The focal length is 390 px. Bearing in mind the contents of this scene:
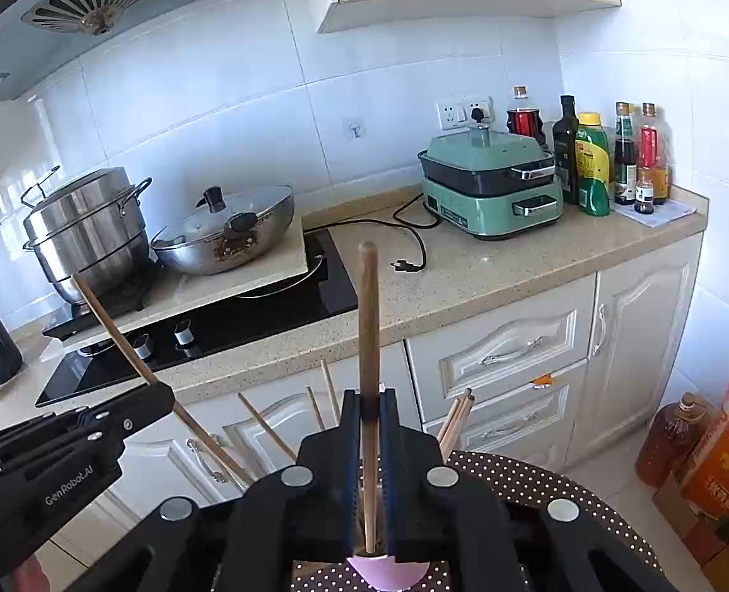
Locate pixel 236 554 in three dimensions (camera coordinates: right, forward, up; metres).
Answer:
(-0.023, 0.054, -0.045)

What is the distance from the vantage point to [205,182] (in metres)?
0.973

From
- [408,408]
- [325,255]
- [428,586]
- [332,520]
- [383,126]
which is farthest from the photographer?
[383,126]

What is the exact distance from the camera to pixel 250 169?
3.239 ft

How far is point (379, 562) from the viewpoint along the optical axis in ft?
0.890

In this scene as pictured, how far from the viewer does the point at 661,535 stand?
0.716 m

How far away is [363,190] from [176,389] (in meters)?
0.747

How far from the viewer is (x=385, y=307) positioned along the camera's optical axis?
63.8cm

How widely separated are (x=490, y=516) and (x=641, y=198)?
37.25 inches

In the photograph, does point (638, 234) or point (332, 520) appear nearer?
point (332, 520)

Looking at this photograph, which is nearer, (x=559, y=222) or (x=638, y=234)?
(x=638, y=234)

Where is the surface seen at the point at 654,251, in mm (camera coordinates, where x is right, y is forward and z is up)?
(621, 662, 99)

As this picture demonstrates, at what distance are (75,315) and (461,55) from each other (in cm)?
118.8

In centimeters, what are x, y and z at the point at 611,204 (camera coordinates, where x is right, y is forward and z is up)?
(60.0, 79.2, 22.6)

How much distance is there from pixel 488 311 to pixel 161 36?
41.19 inches

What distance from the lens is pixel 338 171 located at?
104.1cm

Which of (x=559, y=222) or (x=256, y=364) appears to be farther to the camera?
(x=559, y=222)

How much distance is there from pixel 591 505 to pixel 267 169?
3.349 ft

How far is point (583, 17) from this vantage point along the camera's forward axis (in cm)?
77.7

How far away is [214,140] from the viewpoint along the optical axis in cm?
92.9

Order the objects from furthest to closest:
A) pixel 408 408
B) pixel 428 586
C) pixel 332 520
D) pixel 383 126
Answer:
pixel 383 126 → pixel 408 408 → pixel 428 586 → pixel 332 520

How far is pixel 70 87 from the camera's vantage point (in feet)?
2.439

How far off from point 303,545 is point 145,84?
1.129 metres
